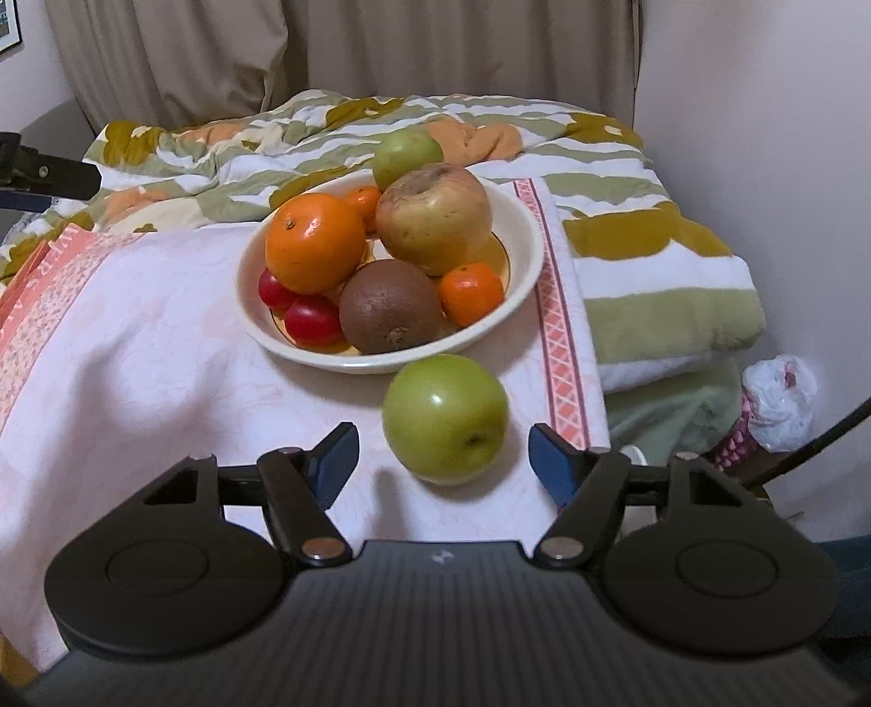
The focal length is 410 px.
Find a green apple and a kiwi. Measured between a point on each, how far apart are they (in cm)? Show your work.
Green apple: at (446, 406), depth ≈ 12.4 cm
Kiwi: at (388, 303), depth ≈ 19.8 cm
Gap across the image ≈ 4.6 cm
Depth gap = 19.8 − 12.4 = 7.4 cm
Total distance = √(gap across the image² + depth gap²) = √(4.6² + 7.4²) = 8.7 cm
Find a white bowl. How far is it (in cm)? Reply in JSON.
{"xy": [515, 227], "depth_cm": 26.6}
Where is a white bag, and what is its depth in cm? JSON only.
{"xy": [781, 386], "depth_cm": 46.8}
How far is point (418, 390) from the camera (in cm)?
12.9
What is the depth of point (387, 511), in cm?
17.1
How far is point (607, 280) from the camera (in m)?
0.430
